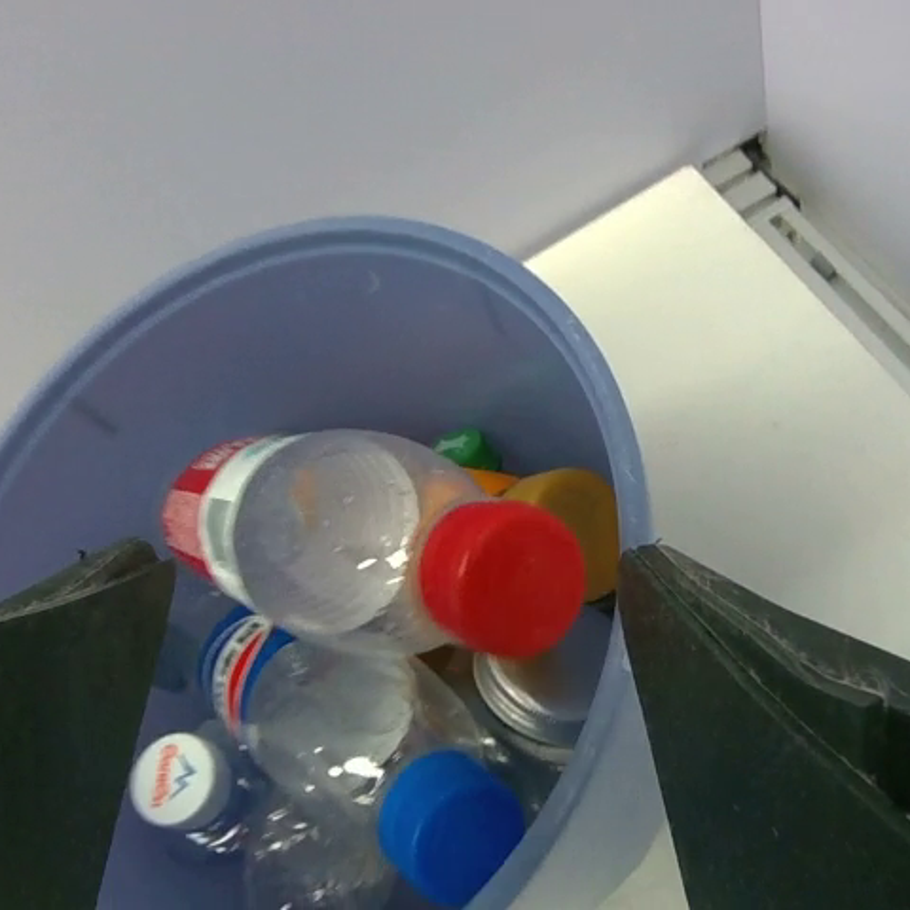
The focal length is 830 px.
Q: If you trim the photo inward from its left edge, which gets cut off first, the bottle seen at (332, 522) or the red cap seen at (499, 558)?
A: The bottle
Q: Counting sideways only, which of the red cap seen at (499, 558) or the bottle seen at (332, 522) sits farther from the right side of the frame?
A: The bottle
Q: With a depth crop keeping only points farther than some threshold, which of the bottle seen at (332, 522) or the red cap seen at (499, 558) could be kept while the other is removed?
A: The bottle
